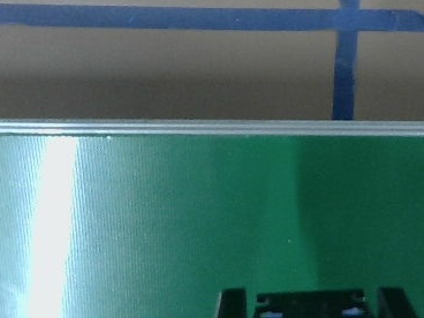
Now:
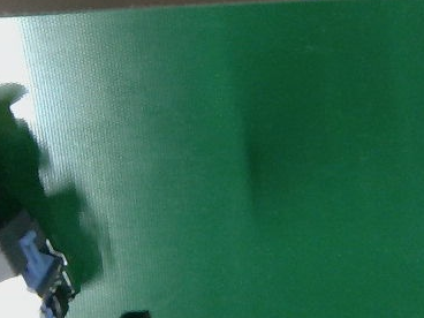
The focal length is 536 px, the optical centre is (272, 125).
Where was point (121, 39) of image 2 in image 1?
[156, 158]
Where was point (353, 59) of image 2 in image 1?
[386, 191]
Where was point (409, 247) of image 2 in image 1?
out of view
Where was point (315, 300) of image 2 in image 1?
out of view
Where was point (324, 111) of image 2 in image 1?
[353, 239]
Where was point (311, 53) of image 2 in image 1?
[344, 183]
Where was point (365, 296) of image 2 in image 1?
out of view
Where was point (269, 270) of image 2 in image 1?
out of view
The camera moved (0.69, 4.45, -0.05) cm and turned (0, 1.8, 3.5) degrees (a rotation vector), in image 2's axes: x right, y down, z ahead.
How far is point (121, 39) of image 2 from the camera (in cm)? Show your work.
In image 1: (156, 158)
Lens distortion: small
Without the rotation = (156, 158) rotated by (0, -1.8, -3.5) degrees = (141, 166)
Parallax in y = 166 - 39 = 127 px
Pixels from centre = 166 - 125 = 41 px
Depth = (focal length * move down - pixels from centre * move ahead) / parallax = (536 * 4.45 - 41 * (-0.05)) / 127 = (2385.2 - (-2.05)) / 127 = 2387.25 / 127 = 18.8 cm
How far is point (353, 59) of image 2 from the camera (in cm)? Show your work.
In image 1: (386, 191)
Lens distortion: small
Without the rotation = (386, 191) rotated by (0, -1.8, -3.5) degrees = (372, 184)
Parallax in y = 184 - 59 = 125 px
Pixels from centre = 184 - 125 = 59 px
Depth = (focal length * move down - pixels from centre * move ahead) / parallax = (536 * 4.45 - 59 * (-0.05)) / 125 = (2385.2 - (-2.95)) / 125 = 2388.15 / 125 = 19.1 cm
